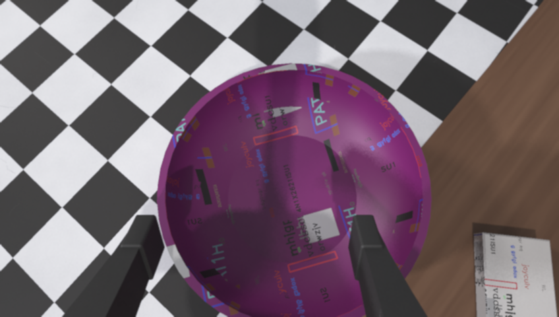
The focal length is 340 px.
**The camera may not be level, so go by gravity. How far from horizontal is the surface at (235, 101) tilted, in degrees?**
approximately 68°

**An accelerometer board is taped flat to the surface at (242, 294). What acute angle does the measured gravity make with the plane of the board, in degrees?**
approximately 32°

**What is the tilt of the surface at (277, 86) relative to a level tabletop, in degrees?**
approximately 68°

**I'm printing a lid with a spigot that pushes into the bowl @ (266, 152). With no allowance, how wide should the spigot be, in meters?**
approximately 0.117 m

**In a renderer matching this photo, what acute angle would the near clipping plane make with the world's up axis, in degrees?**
approximately 74°

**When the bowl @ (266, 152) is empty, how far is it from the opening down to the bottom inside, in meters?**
approximately 0.032 m

